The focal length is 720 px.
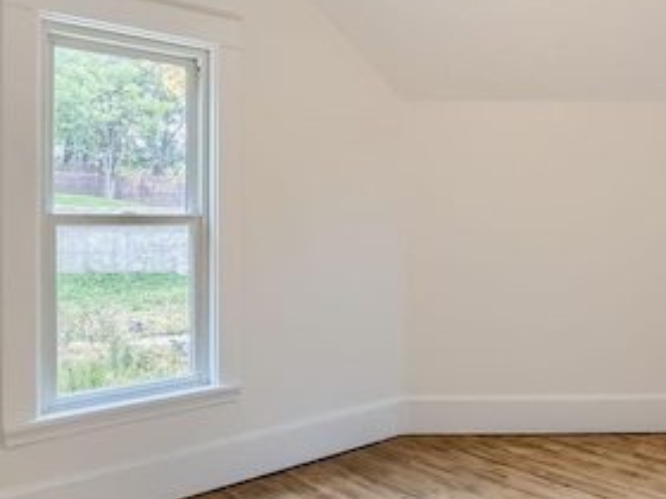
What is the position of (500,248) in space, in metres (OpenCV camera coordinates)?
(1.01, -0.01, 4.20)

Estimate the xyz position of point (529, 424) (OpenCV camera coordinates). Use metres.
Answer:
(1.17, 1.04, 4.15)

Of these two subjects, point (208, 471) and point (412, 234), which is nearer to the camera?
point (208, 471)

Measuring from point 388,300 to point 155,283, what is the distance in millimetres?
1360

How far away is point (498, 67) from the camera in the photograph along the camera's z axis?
155 inches

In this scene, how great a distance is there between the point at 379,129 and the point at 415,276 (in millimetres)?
888

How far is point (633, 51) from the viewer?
12.2 feet

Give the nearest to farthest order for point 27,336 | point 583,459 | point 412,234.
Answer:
point 27,336
point 583,459
point 412,234

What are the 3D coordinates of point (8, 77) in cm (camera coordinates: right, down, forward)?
(-116, -64, 295)

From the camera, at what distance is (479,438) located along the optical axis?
412 centimetres

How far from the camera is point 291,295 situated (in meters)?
3.80

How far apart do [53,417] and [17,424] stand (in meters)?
0.13

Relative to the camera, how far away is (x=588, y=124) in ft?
13.4

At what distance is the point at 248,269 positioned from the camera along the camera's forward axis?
11.9ft

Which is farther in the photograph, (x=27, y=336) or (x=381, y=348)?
(x=381, y=348)

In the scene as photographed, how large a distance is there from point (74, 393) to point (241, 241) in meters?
0.95

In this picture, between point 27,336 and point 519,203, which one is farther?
point 519,203

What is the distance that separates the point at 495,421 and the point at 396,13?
7.79 feet

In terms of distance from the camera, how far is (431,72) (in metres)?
4.04

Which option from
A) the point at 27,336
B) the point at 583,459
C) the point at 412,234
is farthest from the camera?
the point at 412,234

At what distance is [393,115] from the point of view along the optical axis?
13.8ft

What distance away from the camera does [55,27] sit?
312 cm

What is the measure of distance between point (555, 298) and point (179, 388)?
84.0 inches
